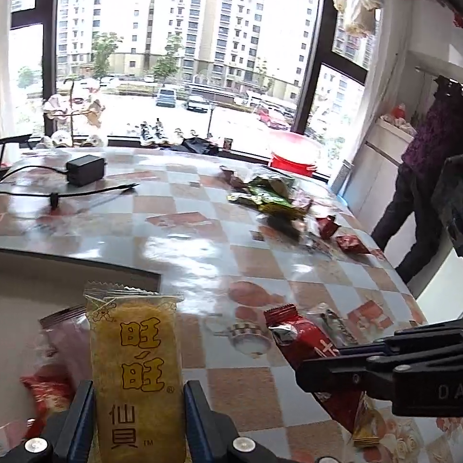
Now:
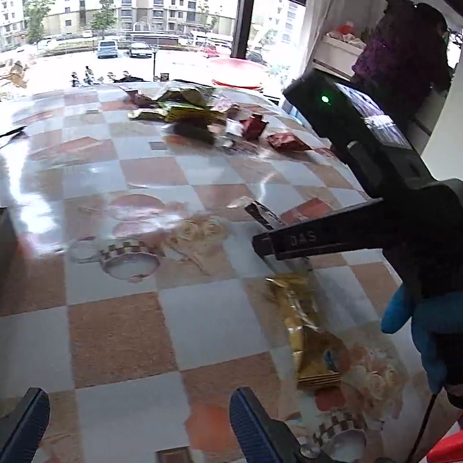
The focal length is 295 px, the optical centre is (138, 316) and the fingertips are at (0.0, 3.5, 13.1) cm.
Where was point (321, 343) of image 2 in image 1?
[369, 416]
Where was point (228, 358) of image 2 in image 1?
[314, 421]
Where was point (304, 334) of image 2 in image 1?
[360, 409]
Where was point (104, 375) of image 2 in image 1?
[236, 425]
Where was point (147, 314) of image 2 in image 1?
[263, 384]
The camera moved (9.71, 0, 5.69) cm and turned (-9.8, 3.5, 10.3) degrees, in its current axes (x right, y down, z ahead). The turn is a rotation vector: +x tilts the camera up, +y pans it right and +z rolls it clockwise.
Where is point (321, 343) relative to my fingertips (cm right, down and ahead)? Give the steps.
Match in image 1: (369, 416)
Lens distortion: too large to triangulate
Depth ~ 17.7 cm
Right of the camera ~ 12.8 cm
Down from the camera ~ 1.9 cm
Offset = (right, down, depth) - fingertips = (12.8, 1.9, 17.7) - (0.0, 3.5, 13.1) = (12.8, -1.6, 4.6) cm
Between the fingers? no
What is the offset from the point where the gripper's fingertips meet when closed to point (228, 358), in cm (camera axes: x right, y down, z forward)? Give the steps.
Match in image 1: (314, 421)
Lens distortion: too large to triangulate
Depth ~ 18.3 cm
Right of the camera ~ 5.8 cm
Down from the camera ~ 2.7 cm
Offset = (right, down, depth) - fingertips = (5.8, 2.7, 18.3) - (0.0, 3.5, 13.1) = (5.8, -0.8, 5.2) cm
Between the fingers? no
